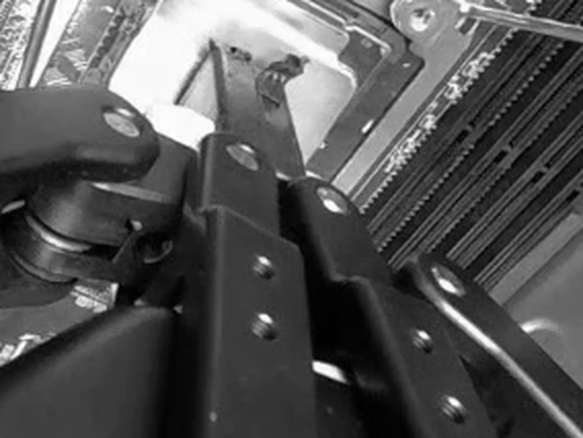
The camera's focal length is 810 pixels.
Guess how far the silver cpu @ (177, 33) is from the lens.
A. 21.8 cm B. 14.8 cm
B. 14.8 cm
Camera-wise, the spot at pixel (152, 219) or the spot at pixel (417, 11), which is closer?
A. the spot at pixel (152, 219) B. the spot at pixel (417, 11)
A. the spot at pixel (152, 219)
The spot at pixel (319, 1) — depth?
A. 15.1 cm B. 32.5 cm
A. 15.1 cm
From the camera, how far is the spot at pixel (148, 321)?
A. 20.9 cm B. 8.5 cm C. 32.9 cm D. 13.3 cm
B. 8.5 cm
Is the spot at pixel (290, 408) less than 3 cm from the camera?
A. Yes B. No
B. No
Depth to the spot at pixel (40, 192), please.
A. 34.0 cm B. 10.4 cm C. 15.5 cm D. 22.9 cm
B. 10.4 cm
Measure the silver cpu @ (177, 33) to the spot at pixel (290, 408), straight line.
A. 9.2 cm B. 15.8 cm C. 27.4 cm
A. 9.2 cm
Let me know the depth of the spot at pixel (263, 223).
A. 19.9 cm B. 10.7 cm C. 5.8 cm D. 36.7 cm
B. 10.7 cm
